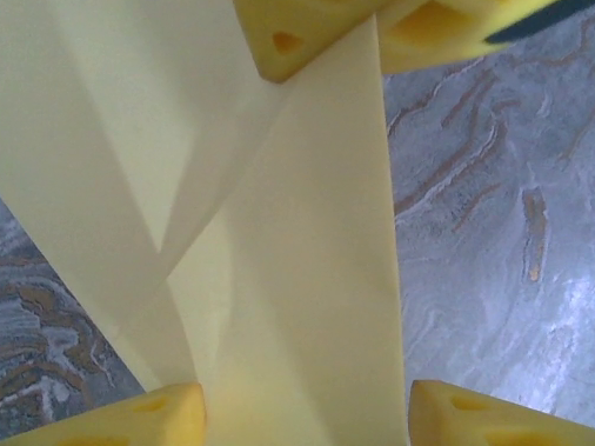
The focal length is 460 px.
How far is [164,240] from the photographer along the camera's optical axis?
108 millimetres

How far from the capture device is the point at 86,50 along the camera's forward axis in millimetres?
121

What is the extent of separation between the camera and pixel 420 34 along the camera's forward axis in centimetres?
6.8

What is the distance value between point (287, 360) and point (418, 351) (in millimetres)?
32

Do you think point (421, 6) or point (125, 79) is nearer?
point (421, 6)

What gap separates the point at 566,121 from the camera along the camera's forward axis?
124 millimetres

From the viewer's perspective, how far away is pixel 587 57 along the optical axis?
5.06 inches

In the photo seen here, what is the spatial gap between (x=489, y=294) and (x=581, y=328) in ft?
0.076

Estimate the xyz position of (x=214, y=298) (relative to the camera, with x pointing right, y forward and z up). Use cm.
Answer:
(-1.9, 10.4, -1.7)

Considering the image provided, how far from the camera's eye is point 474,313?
11.0 centimetres

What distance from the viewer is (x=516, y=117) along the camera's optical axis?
124mm

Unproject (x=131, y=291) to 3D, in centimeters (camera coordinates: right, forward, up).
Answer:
(-3.9, 10.8, -1.6)

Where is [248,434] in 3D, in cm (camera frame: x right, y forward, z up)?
(-1.1, 10.1, -4.7)

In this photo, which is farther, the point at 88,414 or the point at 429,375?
the point at 429,375

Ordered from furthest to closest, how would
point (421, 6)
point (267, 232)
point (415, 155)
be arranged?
point (415, 155)
point (267, 232)
point (421, 6)

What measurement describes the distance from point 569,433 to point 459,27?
61 millimetres

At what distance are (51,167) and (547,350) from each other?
129 millimetres

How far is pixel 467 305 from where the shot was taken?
0.364 feet

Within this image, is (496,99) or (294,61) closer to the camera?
(294,61)

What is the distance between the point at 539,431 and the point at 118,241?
94 millimetres

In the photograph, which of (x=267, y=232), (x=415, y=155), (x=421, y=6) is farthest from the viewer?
(x=415, y=155)

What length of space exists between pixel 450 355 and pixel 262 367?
44 mm

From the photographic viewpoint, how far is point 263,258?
10.1cm
